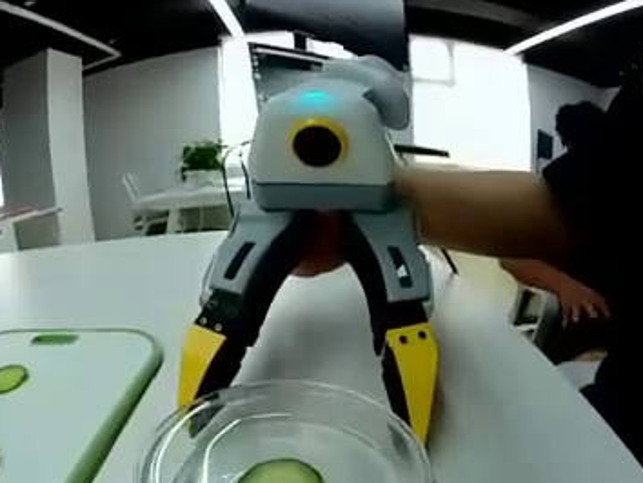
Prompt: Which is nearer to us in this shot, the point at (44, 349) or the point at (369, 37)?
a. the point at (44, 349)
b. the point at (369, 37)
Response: a

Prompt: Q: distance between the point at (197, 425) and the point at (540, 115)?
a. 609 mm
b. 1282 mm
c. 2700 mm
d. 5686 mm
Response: d

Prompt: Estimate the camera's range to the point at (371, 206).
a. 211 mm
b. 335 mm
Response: a

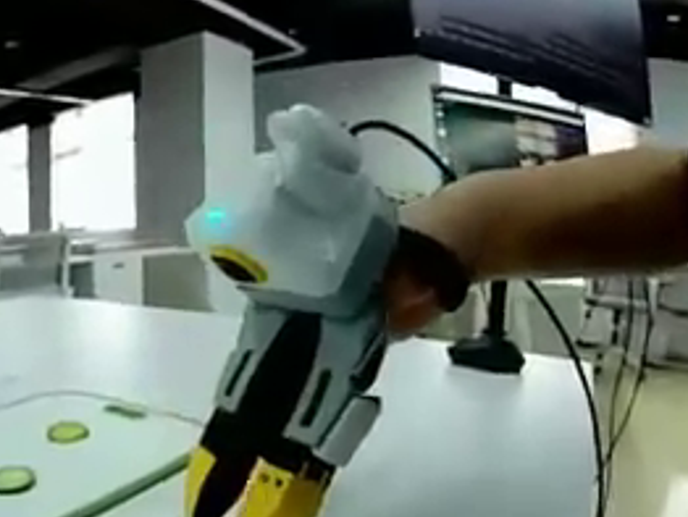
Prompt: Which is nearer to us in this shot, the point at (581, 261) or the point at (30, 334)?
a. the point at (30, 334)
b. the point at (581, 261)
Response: b

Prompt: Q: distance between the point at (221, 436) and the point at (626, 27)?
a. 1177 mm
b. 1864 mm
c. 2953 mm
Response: a

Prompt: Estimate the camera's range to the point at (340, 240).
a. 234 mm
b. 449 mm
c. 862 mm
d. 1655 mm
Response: a

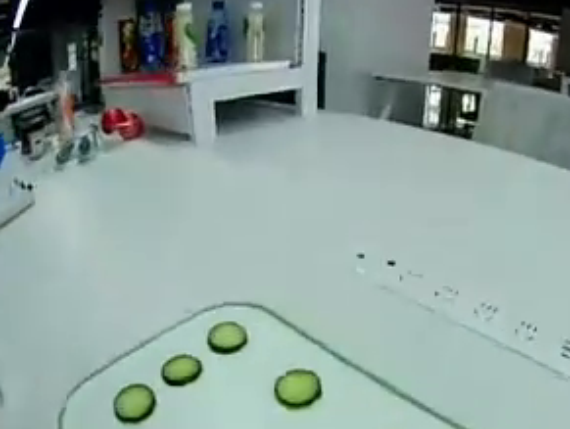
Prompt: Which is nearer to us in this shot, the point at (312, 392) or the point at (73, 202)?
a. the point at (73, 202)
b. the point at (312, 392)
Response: b

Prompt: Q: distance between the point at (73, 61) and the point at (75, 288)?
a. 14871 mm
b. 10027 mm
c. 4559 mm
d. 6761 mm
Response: d

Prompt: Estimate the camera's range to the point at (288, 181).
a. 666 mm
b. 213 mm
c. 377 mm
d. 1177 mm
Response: a

